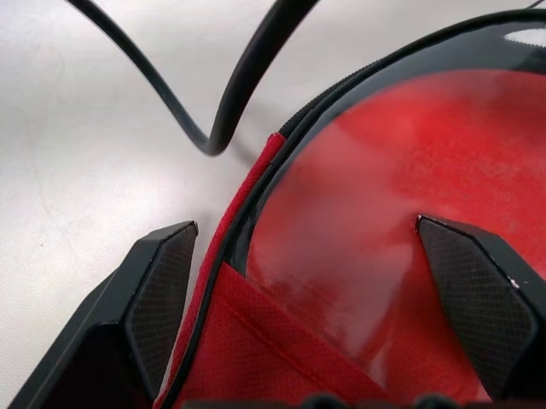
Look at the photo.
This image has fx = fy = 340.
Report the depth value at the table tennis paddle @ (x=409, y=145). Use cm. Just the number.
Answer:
11.3
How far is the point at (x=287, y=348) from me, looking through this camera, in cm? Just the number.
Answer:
8.3
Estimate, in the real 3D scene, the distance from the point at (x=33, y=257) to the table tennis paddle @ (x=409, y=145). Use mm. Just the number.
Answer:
132
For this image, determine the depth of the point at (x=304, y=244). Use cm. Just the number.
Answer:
9.9
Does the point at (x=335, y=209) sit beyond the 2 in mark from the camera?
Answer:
Yes
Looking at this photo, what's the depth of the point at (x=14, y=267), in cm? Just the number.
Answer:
11.2
